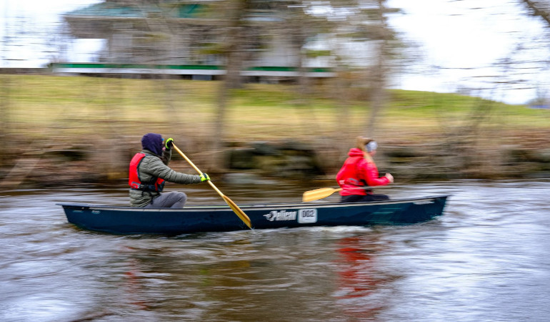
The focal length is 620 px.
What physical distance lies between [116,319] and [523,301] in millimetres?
3614

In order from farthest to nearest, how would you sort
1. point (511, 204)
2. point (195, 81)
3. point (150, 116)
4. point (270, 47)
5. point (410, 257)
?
point (195, 81) > point (150, 116) > point (270, 47) > point (511, 204) > point (410, 257)

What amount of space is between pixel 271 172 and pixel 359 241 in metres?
8.22

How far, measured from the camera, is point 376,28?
554 inches

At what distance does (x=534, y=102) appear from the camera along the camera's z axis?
16.3 meters

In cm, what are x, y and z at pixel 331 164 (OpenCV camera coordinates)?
(143, 8, 1580)

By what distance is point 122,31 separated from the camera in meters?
14.4

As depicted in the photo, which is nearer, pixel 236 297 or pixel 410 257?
pixel 236 297

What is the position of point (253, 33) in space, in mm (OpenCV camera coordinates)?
(-497, -2991, 14594)

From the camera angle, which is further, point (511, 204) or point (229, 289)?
point (511, 204)

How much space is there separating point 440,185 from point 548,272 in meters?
8.18

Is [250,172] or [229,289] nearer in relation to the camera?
[229,289]

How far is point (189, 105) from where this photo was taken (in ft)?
65.9

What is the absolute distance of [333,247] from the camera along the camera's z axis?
7.85 meters

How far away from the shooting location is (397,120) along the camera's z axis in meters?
21.9

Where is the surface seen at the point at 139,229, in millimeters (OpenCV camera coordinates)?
(-1820, 917, 8320)

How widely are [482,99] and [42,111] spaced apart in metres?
13.2

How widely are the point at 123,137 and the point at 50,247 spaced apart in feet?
26.6

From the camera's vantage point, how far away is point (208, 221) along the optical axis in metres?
8.41

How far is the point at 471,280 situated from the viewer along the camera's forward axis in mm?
6324

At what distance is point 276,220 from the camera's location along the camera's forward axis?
8.58 meters

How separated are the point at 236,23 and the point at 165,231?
7258 mm

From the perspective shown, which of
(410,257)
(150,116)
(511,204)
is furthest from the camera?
(150,116)
